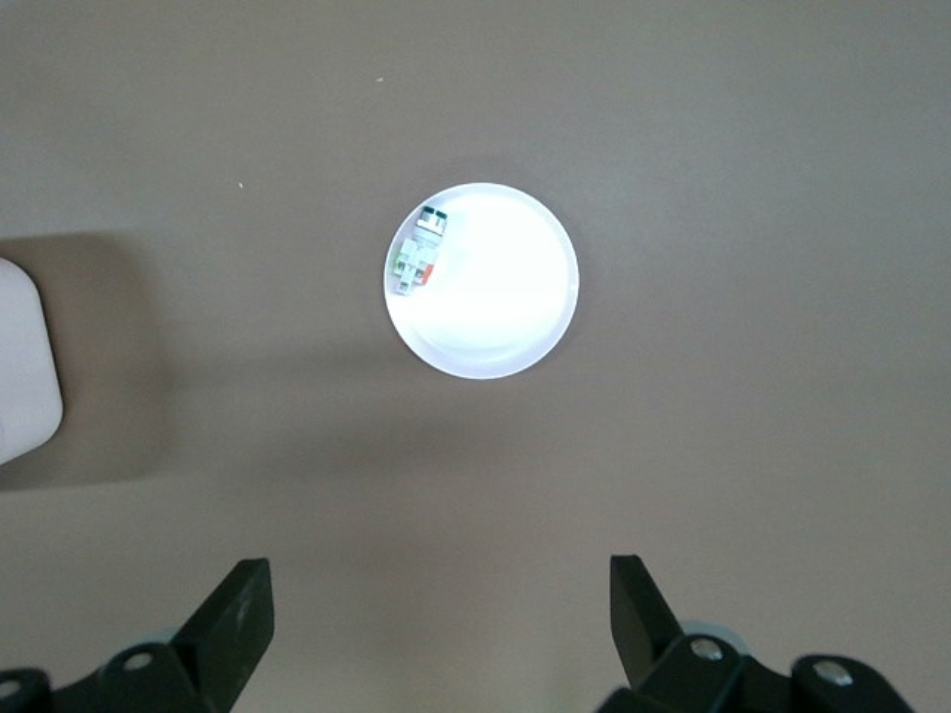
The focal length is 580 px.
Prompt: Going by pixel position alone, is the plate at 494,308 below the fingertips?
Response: No.

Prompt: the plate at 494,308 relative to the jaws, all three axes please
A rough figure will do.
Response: Move 3 centimeters to the right, 6 centimeters up and 41 centimeters forward.

